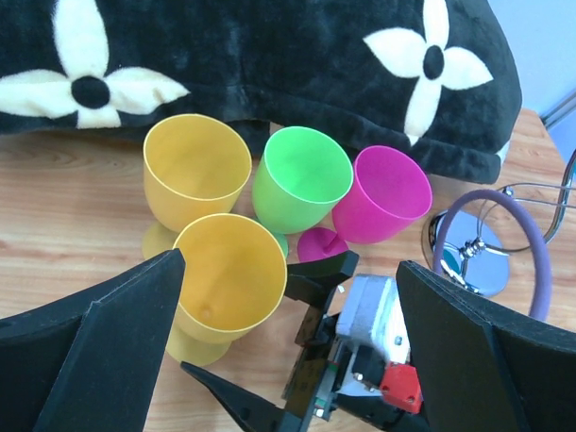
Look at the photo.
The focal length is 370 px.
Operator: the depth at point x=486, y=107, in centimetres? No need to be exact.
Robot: 44 centimetres
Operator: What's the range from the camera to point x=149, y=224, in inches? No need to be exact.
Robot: 17 inches
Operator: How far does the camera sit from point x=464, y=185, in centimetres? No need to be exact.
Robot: 65 centimetres
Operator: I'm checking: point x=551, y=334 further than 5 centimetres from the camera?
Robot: yes
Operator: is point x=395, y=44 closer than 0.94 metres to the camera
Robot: yes
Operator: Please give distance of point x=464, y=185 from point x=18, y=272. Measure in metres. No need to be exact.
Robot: 0.66 metres
